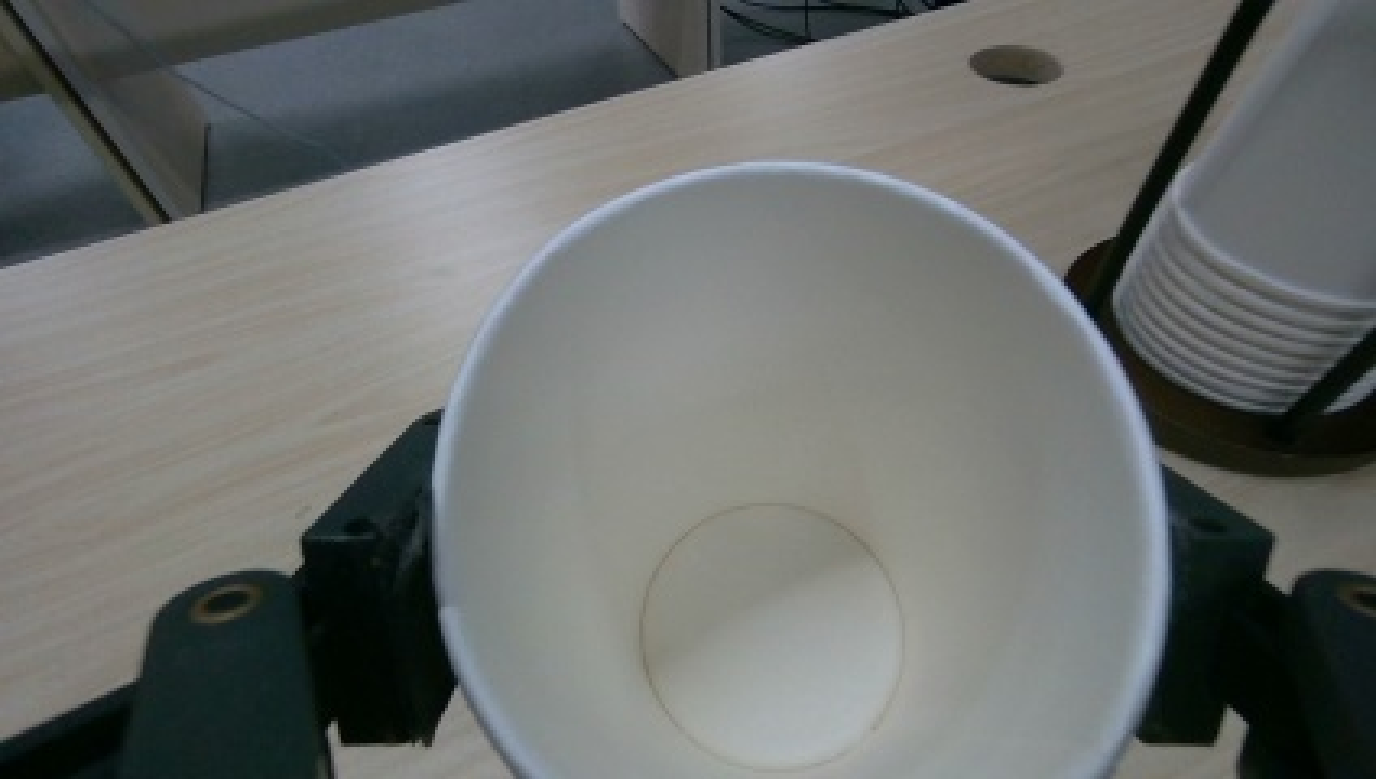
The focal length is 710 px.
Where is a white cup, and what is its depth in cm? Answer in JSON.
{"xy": [799, 514], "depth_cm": 14.3}
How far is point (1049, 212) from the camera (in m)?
0.30
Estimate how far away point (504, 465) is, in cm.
8.2
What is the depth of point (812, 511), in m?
0.14
